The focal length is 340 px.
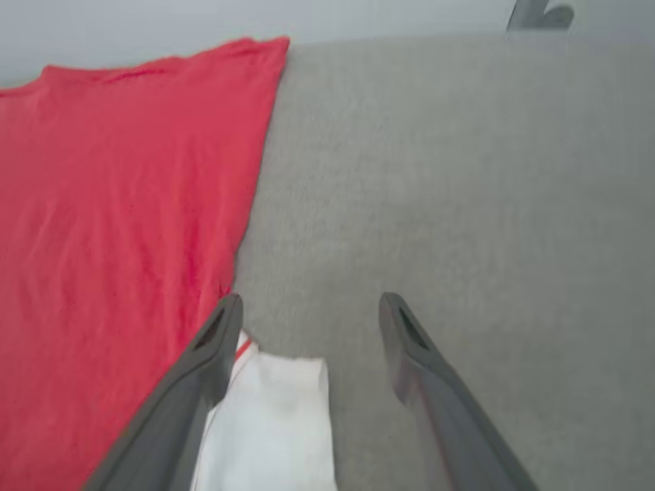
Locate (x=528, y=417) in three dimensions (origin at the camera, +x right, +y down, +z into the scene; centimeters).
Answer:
(9.1, 7.8, 15.7)

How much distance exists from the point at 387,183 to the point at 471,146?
0.055 m

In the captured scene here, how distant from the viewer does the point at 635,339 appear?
163 millimetres

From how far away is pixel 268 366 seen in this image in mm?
173

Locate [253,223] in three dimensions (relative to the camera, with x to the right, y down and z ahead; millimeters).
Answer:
(-46, -14, 206)

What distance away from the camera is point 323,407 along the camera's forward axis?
0.164m

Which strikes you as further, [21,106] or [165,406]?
[21,106]

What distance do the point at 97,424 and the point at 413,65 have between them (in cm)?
29.8

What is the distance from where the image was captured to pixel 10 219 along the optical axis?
9.49 inches

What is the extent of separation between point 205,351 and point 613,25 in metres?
0.327

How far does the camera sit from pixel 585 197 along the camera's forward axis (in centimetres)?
19.0

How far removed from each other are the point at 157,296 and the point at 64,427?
0.290 ft

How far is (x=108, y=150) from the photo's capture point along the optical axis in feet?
0.833

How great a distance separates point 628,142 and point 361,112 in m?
0.157

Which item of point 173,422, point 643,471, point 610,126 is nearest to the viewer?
point 173,422

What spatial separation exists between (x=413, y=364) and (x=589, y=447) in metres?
0.133

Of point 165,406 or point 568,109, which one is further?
point 568,109

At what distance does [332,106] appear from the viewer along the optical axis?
0.232m

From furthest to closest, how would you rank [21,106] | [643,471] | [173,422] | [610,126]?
[21,106] > [610,126] > [643,471] > [173,422]

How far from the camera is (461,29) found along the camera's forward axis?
0.252 meters

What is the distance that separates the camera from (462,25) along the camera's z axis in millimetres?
252

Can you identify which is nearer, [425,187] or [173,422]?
[173,422]

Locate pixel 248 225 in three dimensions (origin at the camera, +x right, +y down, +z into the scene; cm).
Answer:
(-5.0, -1.2, 20.6)
